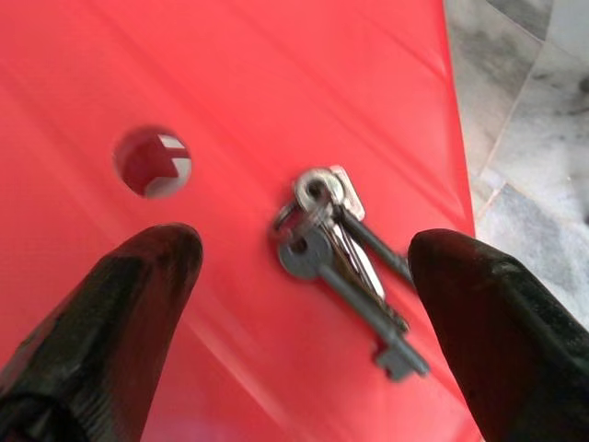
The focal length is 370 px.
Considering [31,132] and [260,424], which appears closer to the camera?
[260,424]

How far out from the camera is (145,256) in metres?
0.07

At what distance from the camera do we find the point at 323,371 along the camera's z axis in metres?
0.13

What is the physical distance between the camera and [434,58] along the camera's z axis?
7.04 inches

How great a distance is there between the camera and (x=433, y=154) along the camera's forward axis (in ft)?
0.54

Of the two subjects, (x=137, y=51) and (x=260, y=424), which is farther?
(x=137, y=51)

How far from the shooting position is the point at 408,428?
12.8 cm

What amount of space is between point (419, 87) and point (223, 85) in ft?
0.30

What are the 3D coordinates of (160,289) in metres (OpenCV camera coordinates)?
(-0.026, 0.014, 0.072)

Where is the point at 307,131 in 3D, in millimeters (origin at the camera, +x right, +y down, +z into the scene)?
(6, -39, 162)

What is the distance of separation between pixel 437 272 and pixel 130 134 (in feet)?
0.45

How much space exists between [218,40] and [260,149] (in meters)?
0.06

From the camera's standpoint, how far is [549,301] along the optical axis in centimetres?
6.3

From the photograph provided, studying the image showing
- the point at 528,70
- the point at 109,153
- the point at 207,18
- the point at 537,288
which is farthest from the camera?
the point at 528,70

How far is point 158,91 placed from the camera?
0.17 m

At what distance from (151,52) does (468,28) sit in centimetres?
76.7

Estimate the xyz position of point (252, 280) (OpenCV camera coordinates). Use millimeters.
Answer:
(-16, 23, 140)

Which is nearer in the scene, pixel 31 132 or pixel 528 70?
pixel 31 132

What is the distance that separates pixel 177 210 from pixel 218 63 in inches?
2.86

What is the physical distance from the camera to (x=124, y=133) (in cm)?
15.9

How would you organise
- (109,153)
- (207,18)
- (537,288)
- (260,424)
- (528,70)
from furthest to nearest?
1. (528,70)
2. (207,18)
3. (109,153)
4. (260,424)
5. (537,288)

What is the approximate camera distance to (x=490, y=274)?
0.07 metres

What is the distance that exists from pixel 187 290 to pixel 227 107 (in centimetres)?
10.0
